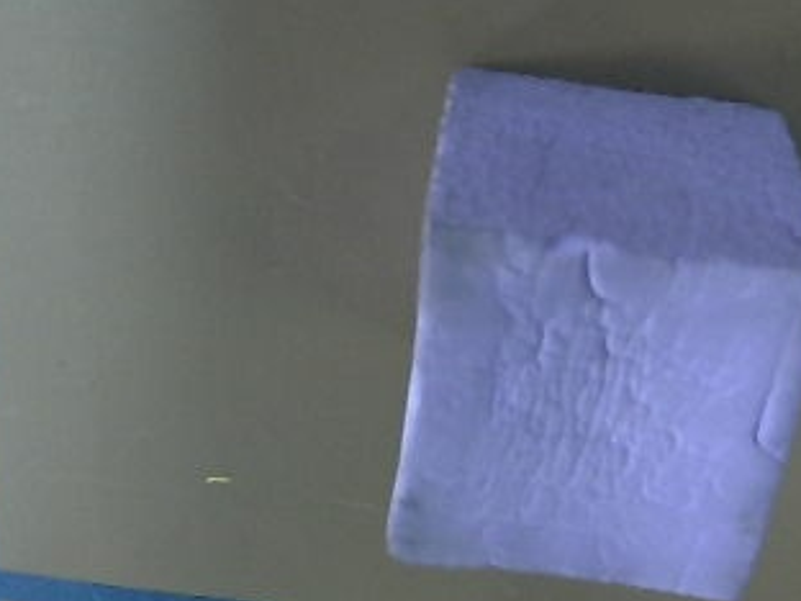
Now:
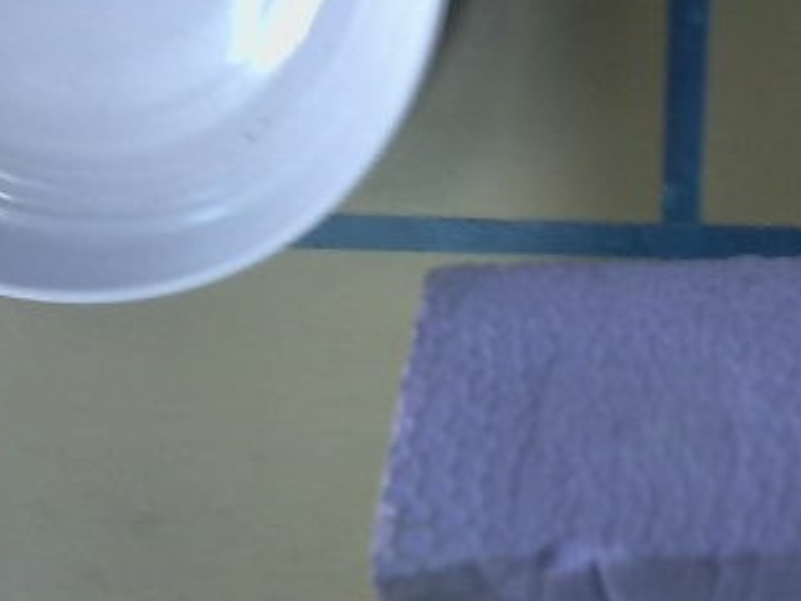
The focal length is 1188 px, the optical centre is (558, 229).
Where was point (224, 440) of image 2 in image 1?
out of view
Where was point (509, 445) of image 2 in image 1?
moved
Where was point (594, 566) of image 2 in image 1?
moved
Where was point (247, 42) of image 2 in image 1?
out of view
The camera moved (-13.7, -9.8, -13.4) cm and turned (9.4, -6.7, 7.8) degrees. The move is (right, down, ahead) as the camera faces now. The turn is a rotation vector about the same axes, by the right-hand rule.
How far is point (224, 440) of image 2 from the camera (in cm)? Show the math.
In image 1: out of view, so can't triangulate
Estimated depth ≈ 34.3 cm
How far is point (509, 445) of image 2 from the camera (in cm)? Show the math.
In image 1: it moved, so can't triangulate
Estimated depth ≈ 13.7 cm
